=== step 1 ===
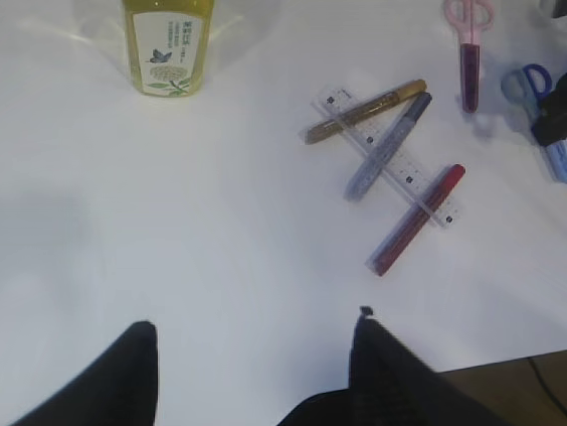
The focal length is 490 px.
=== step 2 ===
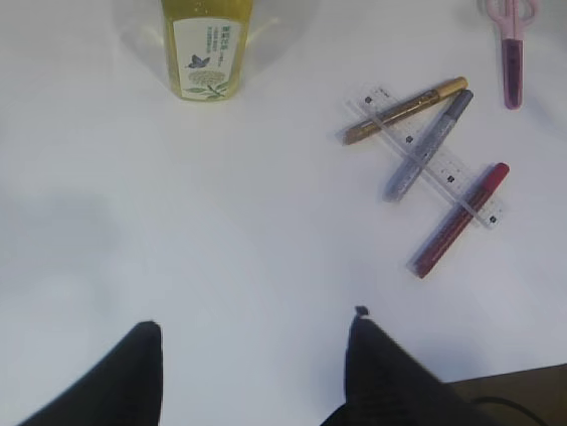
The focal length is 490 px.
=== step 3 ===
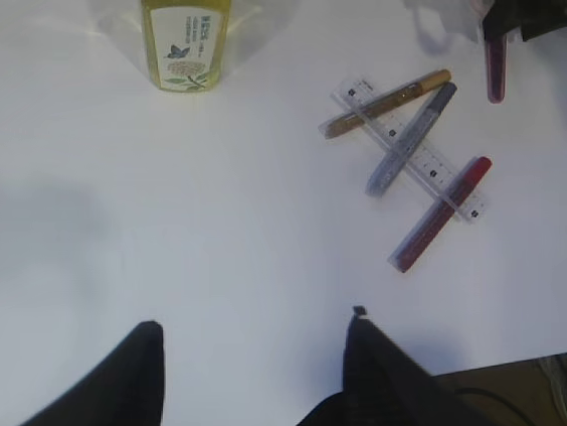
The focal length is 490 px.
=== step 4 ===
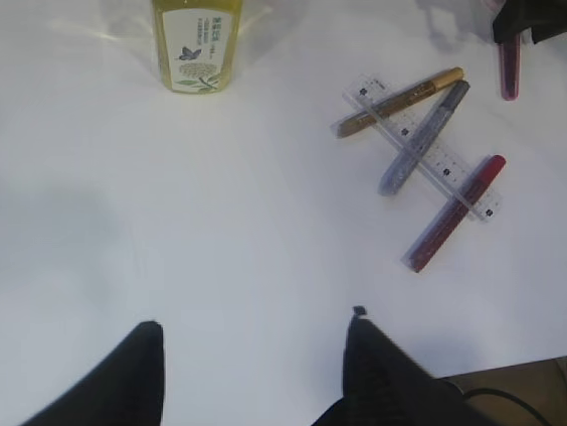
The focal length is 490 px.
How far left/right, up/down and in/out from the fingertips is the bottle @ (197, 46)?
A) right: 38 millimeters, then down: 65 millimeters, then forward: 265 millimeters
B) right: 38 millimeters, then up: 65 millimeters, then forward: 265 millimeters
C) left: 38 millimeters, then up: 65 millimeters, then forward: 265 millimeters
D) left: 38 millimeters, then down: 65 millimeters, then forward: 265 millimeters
C) left: 38 millimeters, then up: 65 millimeters, then forward: 265 millimeters
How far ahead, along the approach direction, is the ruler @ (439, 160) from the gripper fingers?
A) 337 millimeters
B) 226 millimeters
A) 337 millimeters
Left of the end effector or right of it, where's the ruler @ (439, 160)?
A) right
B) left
A) right
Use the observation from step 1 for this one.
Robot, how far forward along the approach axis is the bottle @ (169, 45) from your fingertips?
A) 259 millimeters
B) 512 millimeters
A) 259 millimeters
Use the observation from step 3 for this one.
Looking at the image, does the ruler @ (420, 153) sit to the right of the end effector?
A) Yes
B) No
A) Yes
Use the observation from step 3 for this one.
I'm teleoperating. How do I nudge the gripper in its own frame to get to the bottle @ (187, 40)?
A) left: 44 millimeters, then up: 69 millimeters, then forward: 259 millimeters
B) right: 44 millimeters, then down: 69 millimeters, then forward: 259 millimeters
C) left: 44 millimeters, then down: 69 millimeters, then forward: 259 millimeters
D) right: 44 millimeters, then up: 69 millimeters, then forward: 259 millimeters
A) left: 44 millimeters, then up: 69 millimeters, then forward: 259 millimeters
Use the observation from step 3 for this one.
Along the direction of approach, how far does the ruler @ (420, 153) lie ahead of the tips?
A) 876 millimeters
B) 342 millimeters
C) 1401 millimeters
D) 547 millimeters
B) 342 millimeters
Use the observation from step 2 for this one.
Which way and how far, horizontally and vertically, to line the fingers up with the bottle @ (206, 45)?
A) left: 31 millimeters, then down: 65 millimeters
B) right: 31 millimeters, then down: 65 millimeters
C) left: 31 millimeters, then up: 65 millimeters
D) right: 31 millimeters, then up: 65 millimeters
C) left: 31 millimeters, then up: 65 millimeters
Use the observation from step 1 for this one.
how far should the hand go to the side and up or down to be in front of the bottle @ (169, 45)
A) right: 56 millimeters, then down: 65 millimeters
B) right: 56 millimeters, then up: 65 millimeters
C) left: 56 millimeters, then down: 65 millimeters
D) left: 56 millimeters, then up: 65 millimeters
D) left: 56 millimeters, then up: 65 millimeters
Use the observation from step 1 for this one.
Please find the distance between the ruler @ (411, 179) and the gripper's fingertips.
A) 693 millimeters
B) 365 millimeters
B) 365 millimeters
